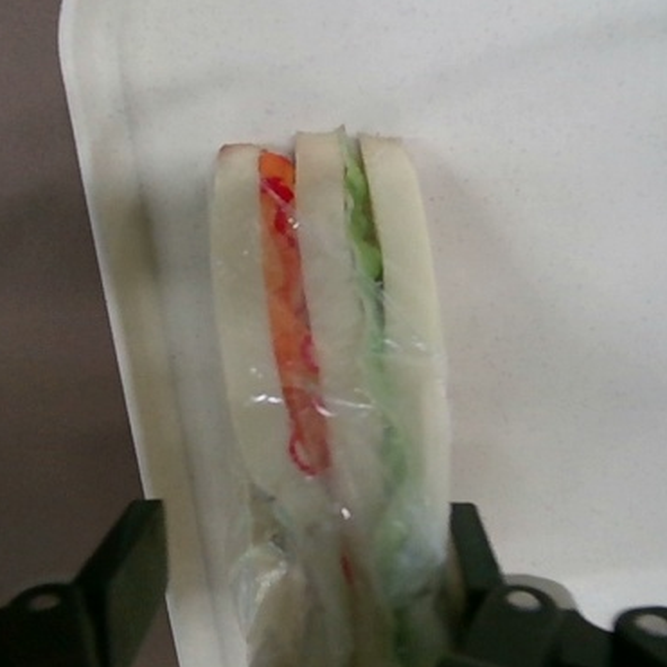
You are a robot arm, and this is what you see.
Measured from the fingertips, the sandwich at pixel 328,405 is 45 millimetres away.
